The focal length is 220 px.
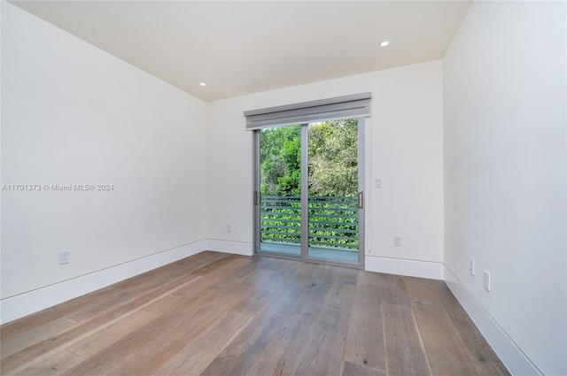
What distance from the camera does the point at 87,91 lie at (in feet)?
7.21

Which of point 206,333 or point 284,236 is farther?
point 284,236

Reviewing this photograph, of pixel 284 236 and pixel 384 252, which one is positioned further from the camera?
pixel 284 236

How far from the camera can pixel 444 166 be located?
96.9 inches

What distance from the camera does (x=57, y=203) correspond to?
6.53 ft

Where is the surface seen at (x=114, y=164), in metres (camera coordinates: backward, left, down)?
(-2.45, 1.88, -0.26)

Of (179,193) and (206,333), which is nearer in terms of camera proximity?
(206,333)

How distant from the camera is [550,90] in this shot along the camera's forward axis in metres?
0.99

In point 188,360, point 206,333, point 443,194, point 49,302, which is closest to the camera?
point 188,360

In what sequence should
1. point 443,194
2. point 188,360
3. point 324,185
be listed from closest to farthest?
point 188,360, point 443,194, point 324,185

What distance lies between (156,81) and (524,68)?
3.51 m

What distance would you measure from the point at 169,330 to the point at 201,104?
3.22 metres

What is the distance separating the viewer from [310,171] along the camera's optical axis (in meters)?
3.16

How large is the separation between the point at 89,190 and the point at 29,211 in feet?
1.51

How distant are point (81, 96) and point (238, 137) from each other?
6.13ft

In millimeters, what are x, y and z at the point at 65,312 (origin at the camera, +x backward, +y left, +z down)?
(-1829, 1817, 1039)

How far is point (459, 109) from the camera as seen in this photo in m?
2.02

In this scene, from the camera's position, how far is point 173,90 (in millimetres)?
3152

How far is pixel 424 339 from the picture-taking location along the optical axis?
58.9 inches

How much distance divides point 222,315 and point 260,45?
2.54 meters

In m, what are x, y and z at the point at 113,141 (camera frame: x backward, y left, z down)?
(-2.44, 1.88, -0.51)

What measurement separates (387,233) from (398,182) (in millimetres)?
633

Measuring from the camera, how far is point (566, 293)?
0.88m
